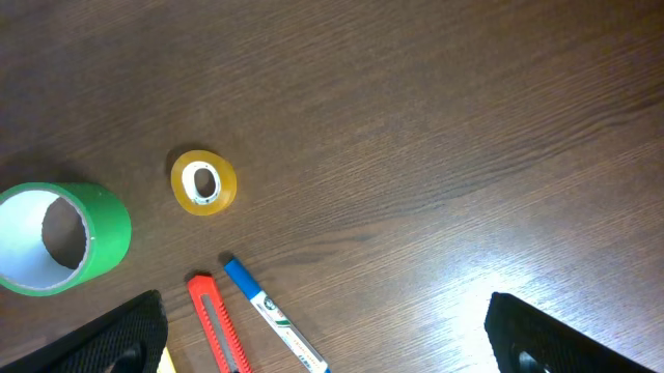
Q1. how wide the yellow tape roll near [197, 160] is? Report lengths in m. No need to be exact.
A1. 0.05 metres

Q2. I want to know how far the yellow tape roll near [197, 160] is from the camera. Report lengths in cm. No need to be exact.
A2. 29 centimetres

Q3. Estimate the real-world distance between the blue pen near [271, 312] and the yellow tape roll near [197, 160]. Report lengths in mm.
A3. 149 millimetres

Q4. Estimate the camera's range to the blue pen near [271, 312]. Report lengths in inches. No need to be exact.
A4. 12 inches

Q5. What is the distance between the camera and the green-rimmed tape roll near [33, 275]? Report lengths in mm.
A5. 277 millimetres

